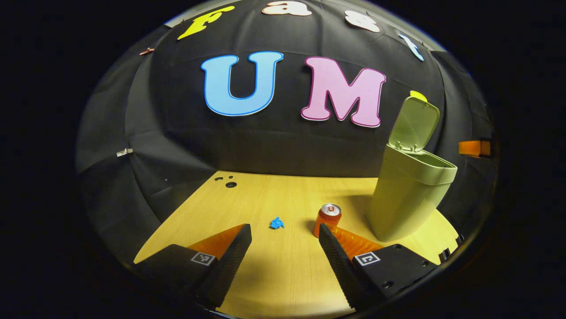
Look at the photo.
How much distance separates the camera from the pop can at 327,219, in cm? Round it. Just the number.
31

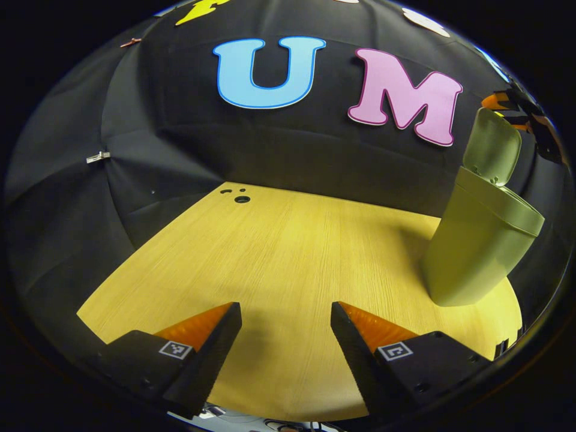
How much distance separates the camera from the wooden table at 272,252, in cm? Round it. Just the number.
42

